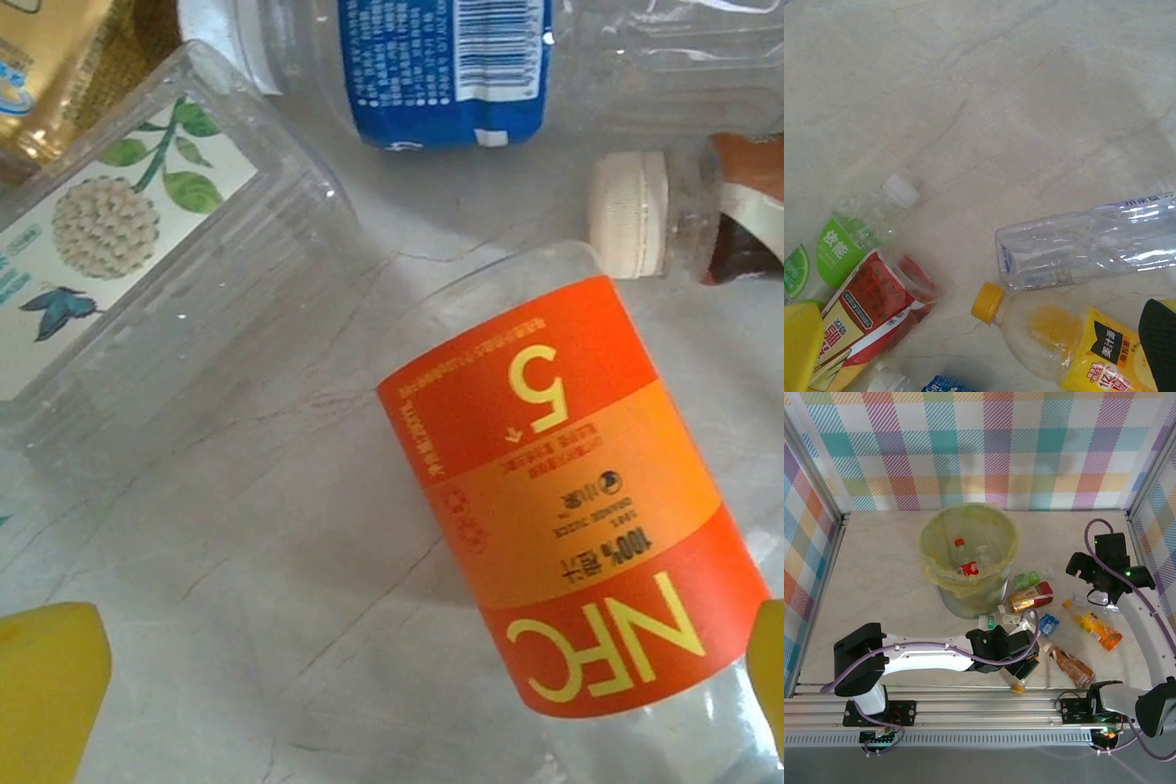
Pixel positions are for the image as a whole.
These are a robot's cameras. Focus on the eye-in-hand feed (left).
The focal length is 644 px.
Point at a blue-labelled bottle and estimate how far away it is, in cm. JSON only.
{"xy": [448, 56], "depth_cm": 14.0}
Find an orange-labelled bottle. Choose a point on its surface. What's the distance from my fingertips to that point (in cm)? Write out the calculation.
Where the fingertips would meet: pixel (426, 636), depth ≈ 9.3 cm
Orange-labelled bottle: pixel (579, 522), depth ≈ 11.7 cm
Ahead = object depth − fingertip depth = 11.7 − 9.3 = 2.4 cm
Right of the fingertips ≈ 2.8 cm
Down from the fingertips ≈ -1.2 cm
Straight-line distance = √(ahead² + right² + down²) = √(2.4² + 2.8² + (-1.2)²) = 3.9 cm
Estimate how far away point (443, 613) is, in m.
0.172
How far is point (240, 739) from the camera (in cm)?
17.1
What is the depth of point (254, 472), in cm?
18.1
